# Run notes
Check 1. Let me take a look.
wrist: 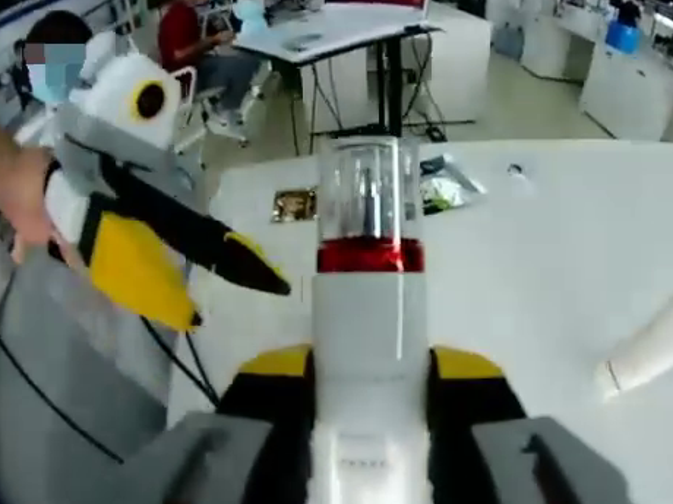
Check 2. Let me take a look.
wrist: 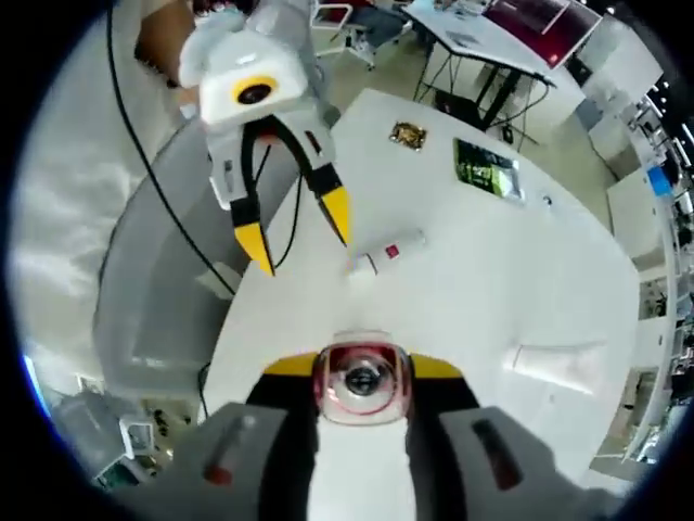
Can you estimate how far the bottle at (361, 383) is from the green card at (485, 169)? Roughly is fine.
roughly 42 cm
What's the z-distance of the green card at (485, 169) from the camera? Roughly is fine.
Maybe 36 cm.
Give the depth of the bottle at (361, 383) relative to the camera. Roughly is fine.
About 8 cm.
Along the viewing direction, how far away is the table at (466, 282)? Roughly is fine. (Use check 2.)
It's 31 cm away.
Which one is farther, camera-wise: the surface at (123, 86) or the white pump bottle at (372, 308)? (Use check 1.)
The surface at (123, 86) is deeper.
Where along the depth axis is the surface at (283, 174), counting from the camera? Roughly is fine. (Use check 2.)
34 cm or so.
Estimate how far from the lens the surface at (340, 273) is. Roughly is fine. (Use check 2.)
Around 30 cm.
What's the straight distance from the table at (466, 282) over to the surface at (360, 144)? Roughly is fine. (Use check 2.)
My estimate is 28 cm.
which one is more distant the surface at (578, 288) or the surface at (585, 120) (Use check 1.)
The surface at (585, 120) is farther.
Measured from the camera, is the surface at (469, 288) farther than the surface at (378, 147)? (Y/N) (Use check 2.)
N
